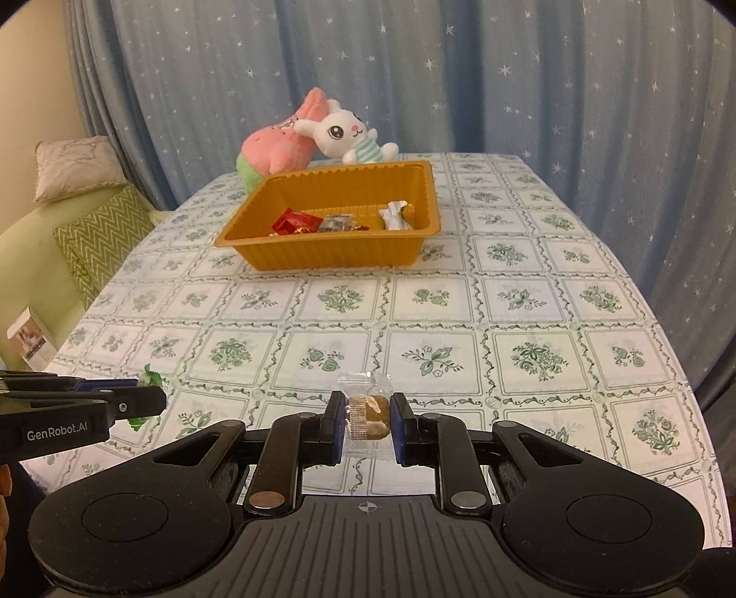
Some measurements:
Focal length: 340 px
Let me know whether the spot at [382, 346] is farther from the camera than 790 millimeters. no
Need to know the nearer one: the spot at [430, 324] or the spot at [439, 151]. spot at [430, 324]
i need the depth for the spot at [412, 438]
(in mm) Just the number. 92
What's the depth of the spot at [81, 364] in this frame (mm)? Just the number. 347
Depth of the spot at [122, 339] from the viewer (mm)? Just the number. 376
